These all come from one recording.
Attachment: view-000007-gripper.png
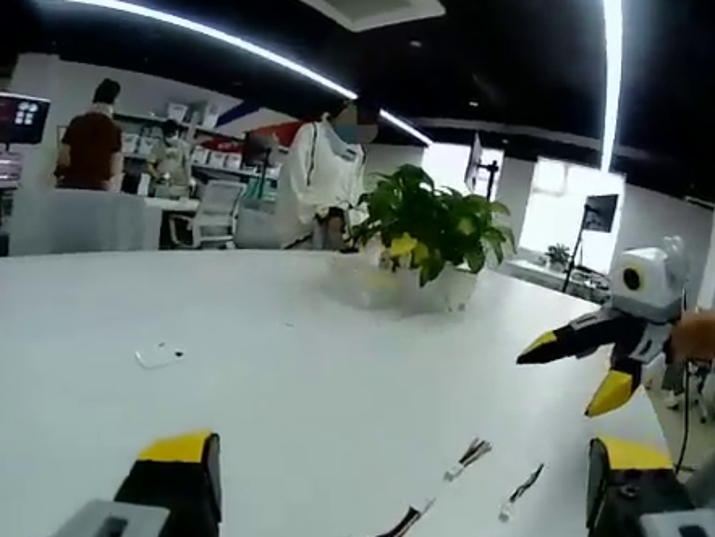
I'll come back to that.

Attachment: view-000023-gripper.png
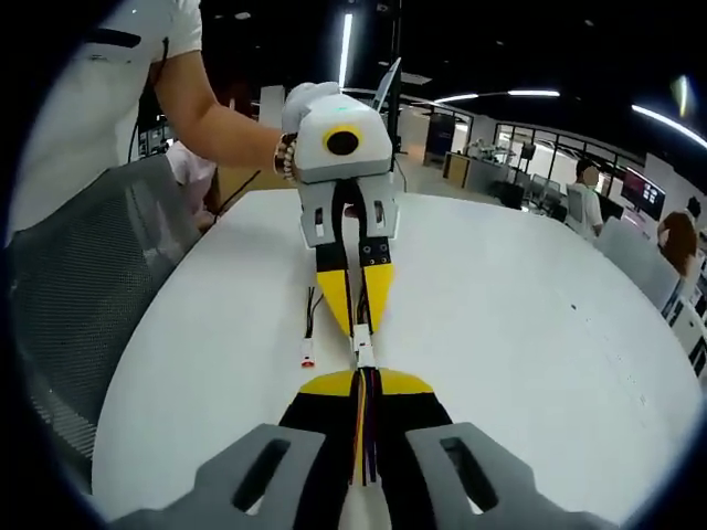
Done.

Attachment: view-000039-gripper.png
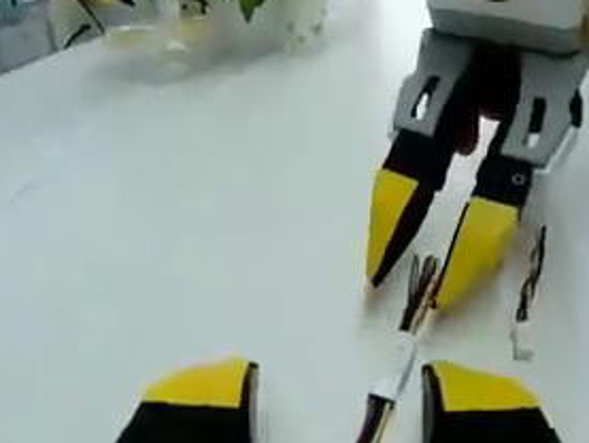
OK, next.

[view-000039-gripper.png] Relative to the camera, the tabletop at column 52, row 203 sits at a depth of 0.31 m.
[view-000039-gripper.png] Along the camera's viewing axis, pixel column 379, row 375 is 0.17 m out.
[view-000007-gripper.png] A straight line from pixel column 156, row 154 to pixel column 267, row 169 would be 1.57 m long.
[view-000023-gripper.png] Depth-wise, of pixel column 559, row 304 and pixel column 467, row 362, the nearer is pixel column 467, row 362.
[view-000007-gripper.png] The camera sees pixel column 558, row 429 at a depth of 0.33 m.
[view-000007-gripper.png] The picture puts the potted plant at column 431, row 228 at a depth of 0.71 m.
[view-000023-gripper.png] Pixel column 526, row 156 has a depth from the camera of 3.31 m.
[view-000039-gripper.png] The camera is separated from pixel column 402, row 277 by 0.22 m.
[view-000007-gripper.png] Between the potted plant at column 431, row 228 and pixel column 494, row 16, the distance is 2.75 m.
